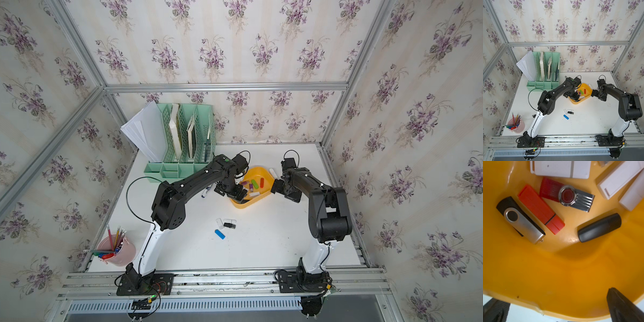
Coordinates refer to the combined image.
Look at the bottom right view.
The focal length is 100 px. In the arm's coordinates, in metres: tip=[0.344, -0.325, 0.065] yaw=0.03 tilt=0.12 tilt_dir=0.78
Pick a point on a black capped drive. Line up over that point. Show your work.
Black capped drive: at (599, 227)
Where the gripper would land: (558, 268)
Error right in the picture ≈ 0.050 m
Error up in the picture ≈ 0.045 m
Picture right, in the arm's axes = (cos(yaw), sin(yaw)) = (cos(0.03), sin(0.03)) = (1.000, 0.030)
Picture up, in the arm's axes = (-sin(yaw), cos(yaw)) = (-0.030, 1.000)
Move = error right · picture right + error up · picture up = 0.050 · (1.000, 0.030) + 0.045 · (-0.030, 1.000) = (0.049, 0.046) m
Goal = tip + move = (0.344, -0.325) + (0.049, 0.046) = (0.393, -0.279) m
Distance to move = √(0.049² + 0.046²) = 0.067 m
Lined up already (within 0.02 m)? 0.067 ≥ 0.02, so no
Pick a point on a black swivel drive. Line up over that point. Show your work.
Black swivel drive: at (520, 220)
Where the gripper would land: (558, 268)
Error right in the picture ≈ -0.038 m
Error up in the picture ≈ 0.056 m
Picture right, in the arm's axes = (cos(yaw), sin(yaw)) = (cos(0.03), sin(0.03)) = (1.000, 0.030)
Picture up, in the arm's axes = (-sin(yaw), cos(yaw)) = (-0.030, 1.000)
Move = error right · picture right + error up · picture up = -0.038 · (1.000, 0.030) + 0.056 · (-0.030, 1.000) = (-0.040, 0.055) m
Goal = tip + move = (0.344, -0.325) + (-0.040, 0.055) = (0.304, -0.270) m
Distance to move = √((-0.040)² + 0.055²) = 0.068 m
Lined up already (within 0.02 m)? 0.068 ≥ 0.02, so no
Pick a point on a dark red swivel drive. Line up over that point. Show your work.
Dark red swivel drive: at (567, 194)
Where the gripper would land: (558, 268)
Error right in the picture ≈ 0.010 m
Error up in the picture ≈ 0.080 m
Picture right, in the arm's axes = (cos(yaw), sin(yaw)) = (cos(0.03), sin(0.03)) = (1.000, 0.030)
Picture up, in the arm's axes = (-sin(yaw), cos(yaw)) = (-0.030, 1.000)
Move = error right · picture right + error up · picture up = 0.010 · (1.000, 0.030) + 0.080 · (-0.030, 1.000) = (0.008, 0.080) m
Goal = tip + move = (0.344, -0.325) + (0.008, 0.080) = (0.352, -0.245) m
Distance to move = √(0.008² + 0.080²) = 0.080 m
Lined up already (within 0.02 m)? 0.080 ≥ 0.02, so no
